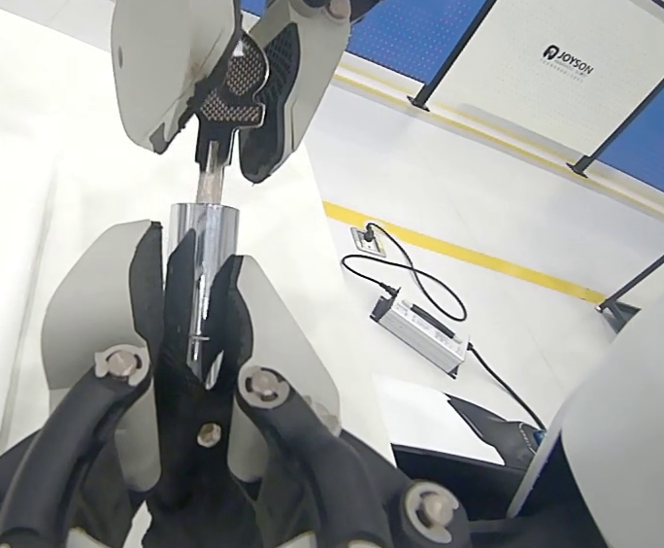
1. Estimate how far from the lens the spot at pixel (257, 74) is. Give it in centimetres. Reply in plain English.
Around 11.5 cm.
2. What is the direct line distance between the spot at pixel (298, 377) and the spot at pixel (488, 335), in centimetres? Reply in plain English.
It comes to 178.8 cm.
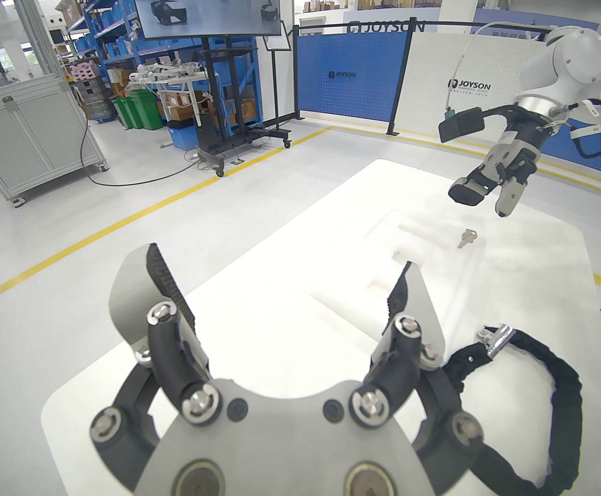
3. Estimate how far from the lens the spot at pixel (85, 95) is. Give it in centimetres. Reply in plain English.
Around 377.4 cm.
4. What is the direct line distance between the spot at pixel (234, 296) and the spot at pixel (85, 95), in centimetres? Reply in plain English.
It comes to 576.0 cm.
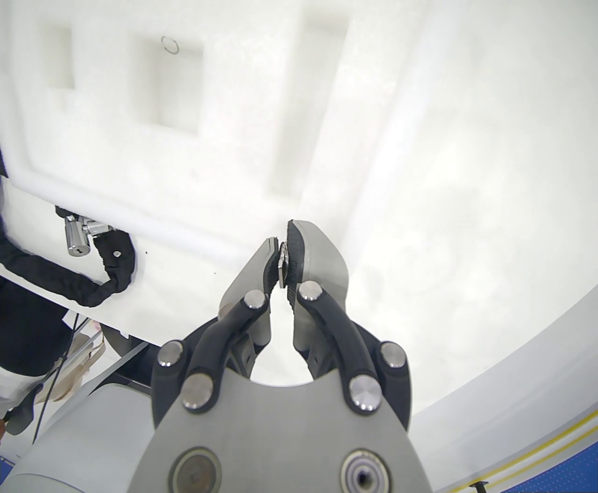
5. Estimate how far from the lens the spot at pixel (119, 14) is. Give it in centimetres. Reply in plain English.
Around 14.6 cm.
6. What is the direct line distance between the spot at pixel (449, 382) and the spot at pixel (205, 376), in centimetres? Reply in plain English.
It comes to 42.0 cm.
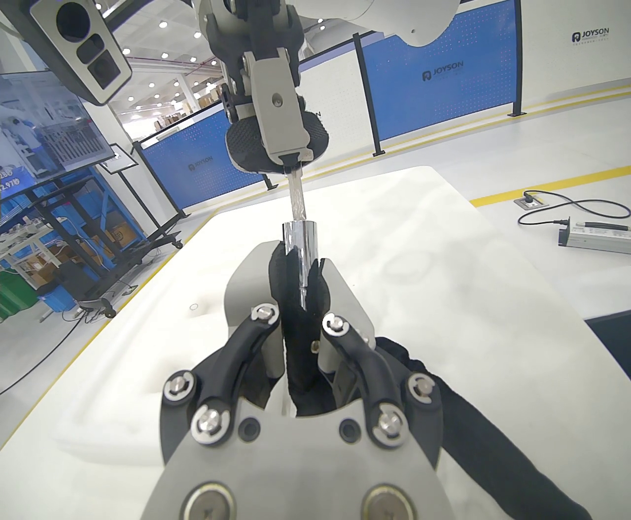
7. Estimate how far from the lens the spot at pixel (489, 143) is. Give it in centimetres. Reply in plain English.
Around 199.4 cm.
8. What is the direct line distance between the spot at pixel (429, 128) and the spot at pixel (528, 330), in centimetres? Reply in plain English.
It comes to 306.5 cm.
